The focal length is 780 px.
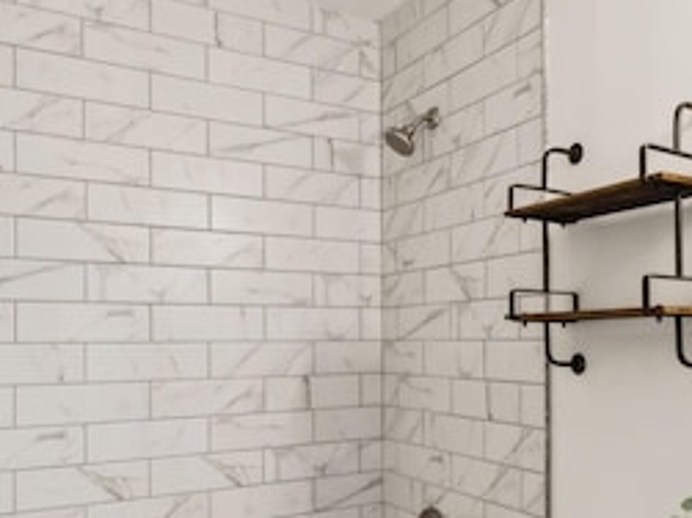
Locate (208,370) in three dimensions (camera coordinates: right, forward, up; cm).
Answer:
(-40, 244, -35)

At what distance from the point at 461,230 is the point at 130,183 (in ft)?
3.13

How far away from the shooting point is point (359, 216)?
271cm

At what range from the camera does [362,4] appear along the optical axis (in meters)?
2.70

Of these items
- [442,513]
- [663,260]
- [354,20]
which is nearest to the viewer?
[663,260]

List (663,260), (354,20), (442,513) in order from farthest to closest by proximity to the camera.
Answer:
(354,20)
(442,513)
(663,260)

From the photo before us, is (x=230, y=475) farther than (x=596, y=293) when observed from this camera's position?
Yes

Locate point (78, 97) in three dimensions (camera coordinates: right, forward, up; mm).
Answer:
(-710, 2392, 426)

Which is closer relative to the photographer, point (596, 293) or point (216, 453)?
point (596, 293)

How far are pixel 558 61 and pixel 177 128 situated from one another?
1155mm

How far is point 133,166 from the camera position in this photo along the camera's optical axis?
2423 mm

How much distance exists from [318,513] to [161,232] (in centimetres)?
100

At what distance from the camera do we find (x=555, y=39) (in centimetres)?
193

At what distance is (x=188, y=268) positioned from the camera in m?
2.45

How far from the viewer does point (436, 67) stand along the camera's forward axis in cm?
245

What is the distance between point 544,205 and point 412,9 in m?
1.19

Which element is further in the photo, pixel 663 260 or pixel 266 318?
pixel 266 318

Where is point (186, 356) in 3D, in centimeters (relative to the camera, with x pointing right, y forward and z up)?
(-46, 242, -30)

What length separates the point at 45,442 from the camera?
2.24m

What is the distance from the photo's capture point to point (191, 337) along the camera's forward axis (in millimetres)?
2426

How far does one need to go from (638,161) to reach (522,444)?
0.77 metres

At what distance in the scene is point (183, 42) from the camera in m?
2.53

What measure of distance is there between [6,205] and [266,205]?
2.30 feet
